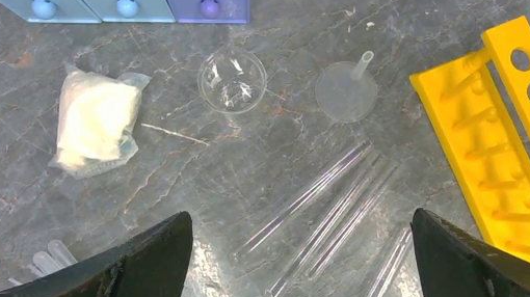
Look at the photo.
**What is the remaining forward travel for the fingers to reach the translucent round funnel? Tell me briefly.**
Something like 25.3 centimeters.

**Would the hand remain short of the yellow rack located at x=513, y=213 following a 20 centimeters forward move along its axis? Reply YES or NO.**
NO

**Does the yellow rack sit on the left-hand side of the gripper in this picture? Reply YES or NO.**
NO

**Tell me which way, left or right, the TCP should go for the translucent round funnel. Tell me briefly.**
Right!

